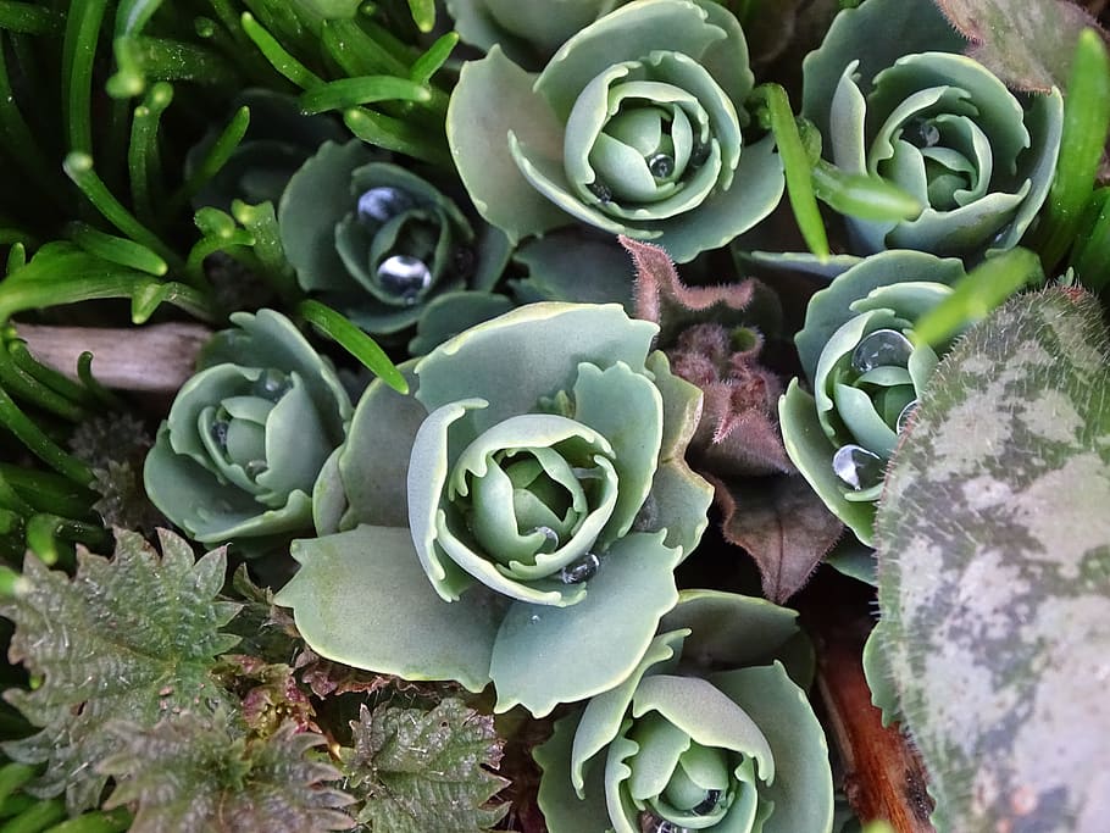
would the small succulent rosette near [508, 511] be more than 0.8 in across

yes

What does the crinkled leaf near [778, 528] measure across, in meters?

0.008 m

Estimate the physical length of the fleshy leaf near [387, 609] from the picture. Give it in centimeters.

1.9 cm

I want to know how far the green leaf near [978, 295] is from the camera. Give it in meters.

0.127 m

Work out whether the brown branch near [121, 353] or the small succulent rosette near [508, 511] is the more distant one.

the brown branch

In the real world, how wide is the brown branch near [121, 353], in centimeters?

0.6 cm

